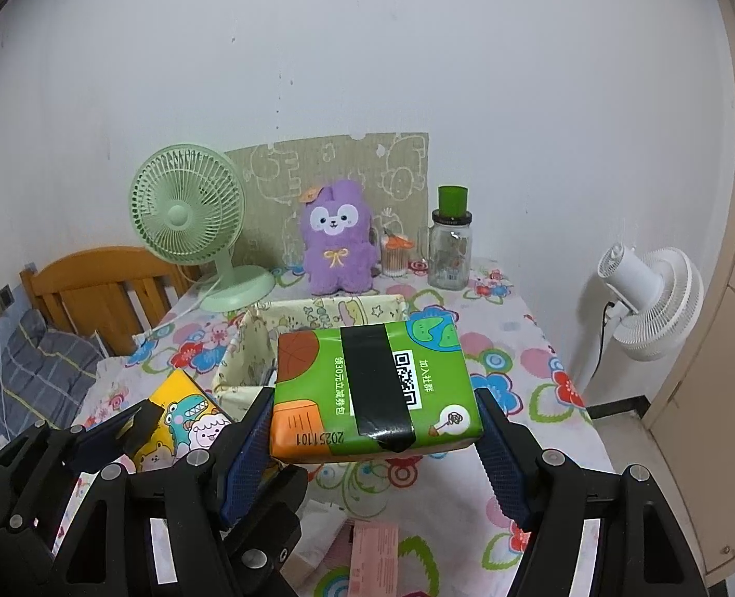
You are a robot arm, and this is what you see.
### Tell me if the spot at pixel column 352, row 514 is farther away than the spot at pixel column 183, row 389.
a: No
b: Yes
b

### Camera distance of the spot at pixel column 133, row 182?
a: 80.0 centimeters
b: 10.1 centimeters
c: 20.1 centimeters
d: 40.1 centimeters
d

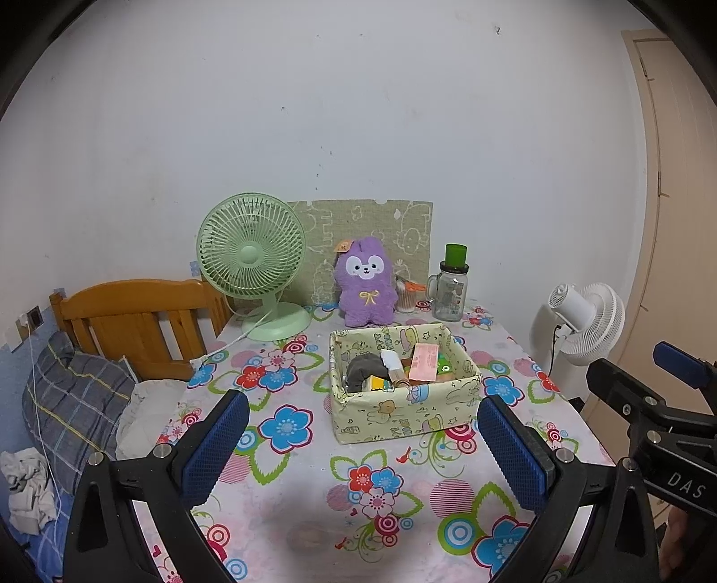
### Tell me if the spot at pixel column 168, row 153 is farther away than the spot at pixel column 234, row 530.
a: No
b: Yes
b

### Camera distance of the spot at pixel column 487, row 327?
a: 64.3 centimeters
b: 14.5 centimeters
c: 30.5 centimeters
a

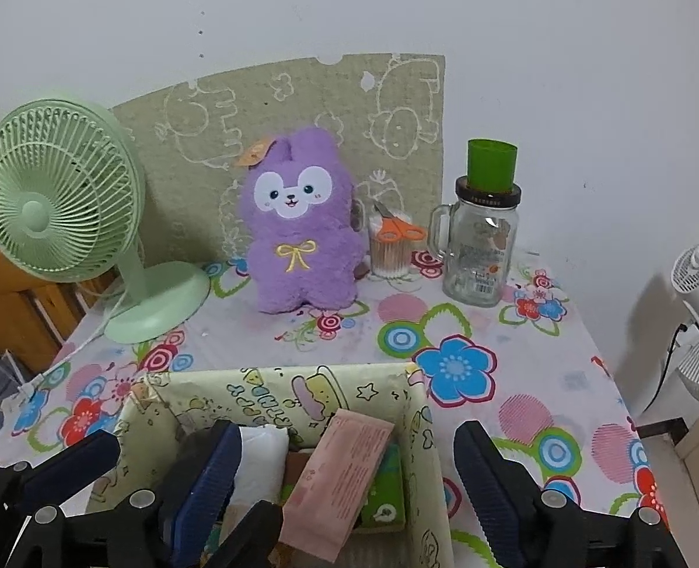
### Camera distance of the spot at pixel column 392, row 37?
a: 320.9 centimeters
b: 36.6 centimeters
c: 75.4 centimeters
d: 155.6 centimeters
b

